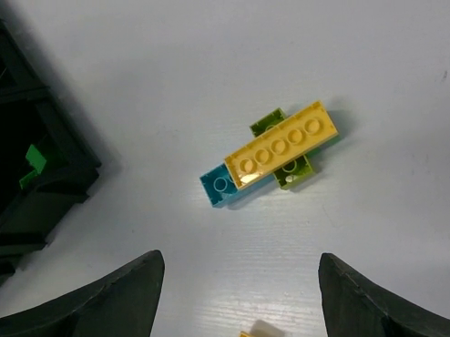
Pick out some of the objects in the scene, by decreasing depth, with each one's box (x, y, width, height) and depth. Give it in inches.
1. blue toy brick: [200, 164, 40, 44]; 13.0 in
2. green toy brick: [274, 155, 40, 34]; 12.3 in
3. yellow toy brick: [225, 101, 113, 88]; 11.6 in

